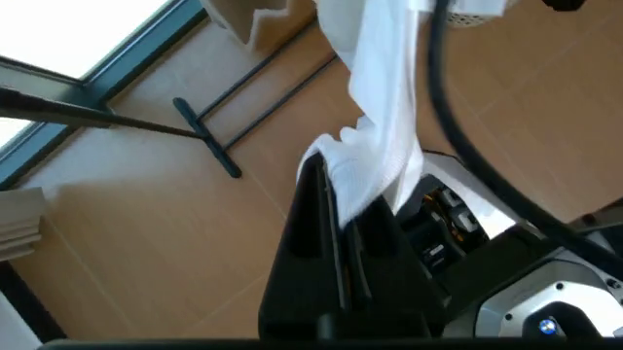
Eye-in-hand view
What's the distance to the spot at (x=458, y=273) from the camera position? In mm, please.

407 millimetres.

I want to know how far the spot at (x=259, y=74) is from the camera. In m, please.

1.227 metres.

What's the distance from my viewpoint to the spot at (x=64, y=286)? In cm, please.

130.2 centimetres.

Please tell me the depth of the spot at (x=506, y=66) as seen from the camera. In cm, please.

119.1 centimetres.

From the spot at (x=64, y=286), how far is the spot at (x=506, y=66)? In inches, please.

77.2 inches.

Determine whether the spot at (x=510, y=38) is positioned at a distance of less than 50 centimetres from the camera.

No.

